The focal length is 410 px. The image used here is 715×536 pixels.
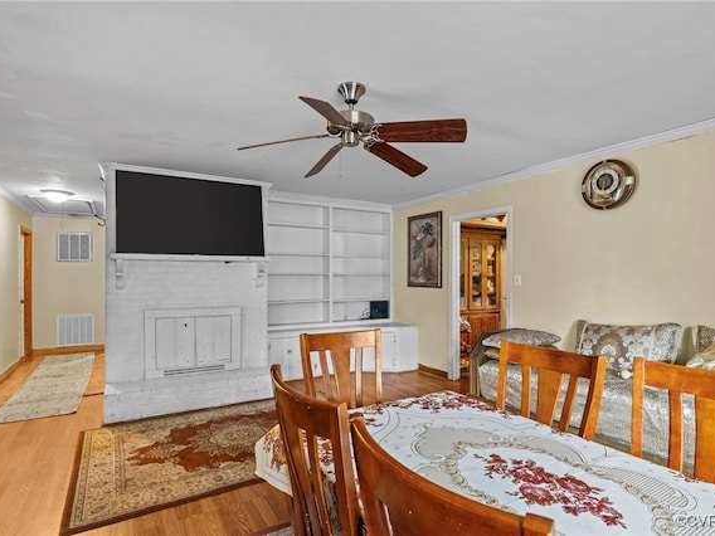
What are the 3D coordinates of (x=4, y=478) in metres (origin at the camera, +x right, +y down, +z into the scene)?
(-2.30, 1.37, 2.65)

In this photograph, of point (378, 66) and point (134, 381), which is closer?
point (378, 66)

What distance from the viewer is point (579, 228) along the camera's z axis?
3.79 metres

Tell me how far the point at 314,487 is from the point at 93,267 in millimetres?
7353

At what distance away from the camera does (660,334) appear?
3.09 meters

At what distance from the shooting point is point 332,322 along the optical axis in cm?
589

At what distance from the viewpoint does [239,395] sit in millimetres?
4279

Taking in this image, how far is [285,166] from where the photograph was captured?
406cm

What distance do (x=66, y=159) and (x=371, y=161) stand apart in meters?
2.79

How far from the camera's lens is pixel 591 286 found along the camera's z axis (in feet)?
12.1

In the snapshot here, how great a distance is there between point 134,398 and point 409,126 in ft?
11.3

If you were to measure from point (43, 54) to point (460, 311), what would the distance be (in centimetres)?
510

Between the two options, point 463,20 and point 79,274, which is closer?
point 463,20

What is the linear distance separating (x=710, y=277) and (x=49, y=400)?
6025 mm

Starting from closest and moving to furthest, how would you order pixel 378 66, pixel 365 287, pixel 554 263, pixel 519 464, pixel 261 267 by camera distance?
pixel 519 464 → pixel 378 66 → pixel 554 263 → pixel 261 267 → pixel 365 287

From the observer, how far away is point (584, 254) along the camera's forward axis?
3.75 meters

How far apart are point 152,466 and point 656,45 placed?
3826 millimetres

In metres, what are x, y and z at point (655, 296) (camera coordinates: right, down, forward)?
(2.32, 0.22, 3.27)

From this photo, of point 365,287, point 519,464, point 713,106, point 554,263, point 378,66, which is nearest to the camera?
point 519,464

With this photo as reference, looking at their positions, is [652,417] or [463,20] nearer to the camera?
[463,20]

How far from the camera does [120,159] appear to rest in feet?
12.2

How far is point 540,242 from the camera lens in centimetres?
413

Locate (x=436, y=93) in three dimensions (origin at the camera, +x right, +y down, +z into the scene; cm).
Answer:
(46, -101, 241)
